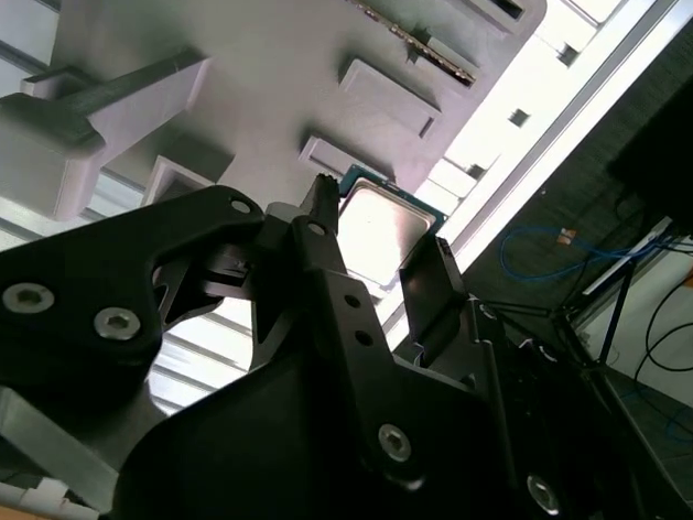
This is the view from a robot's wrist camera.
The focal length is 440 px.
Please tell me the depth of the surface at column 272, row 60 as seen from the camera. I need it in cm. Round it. 24
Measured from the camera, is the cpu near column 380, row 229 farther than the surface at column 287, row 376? yep
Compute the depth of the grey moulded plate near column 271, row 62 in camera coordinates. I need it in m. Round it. 0.24
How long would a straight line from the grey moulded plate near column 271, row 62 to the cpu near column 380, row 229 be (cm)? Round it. 14
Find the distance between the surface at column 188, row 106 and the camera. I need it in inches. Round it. 10
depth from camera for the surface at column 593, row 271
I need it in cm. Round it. 130
